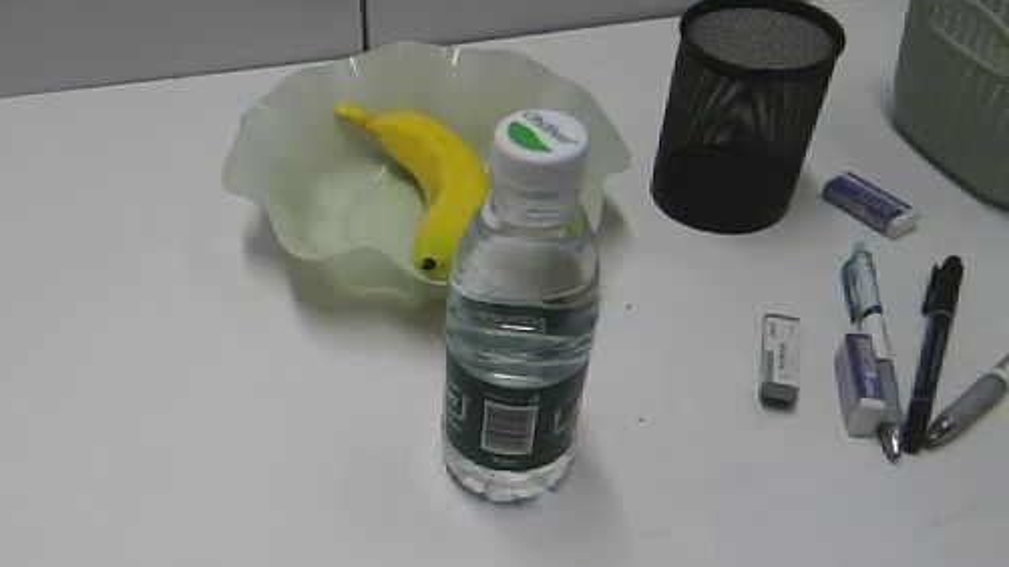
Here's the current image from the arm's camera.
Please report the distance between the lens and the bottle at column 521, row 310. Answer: 35.3 centimeters
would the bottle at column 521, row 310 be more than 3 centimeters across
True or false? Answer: true
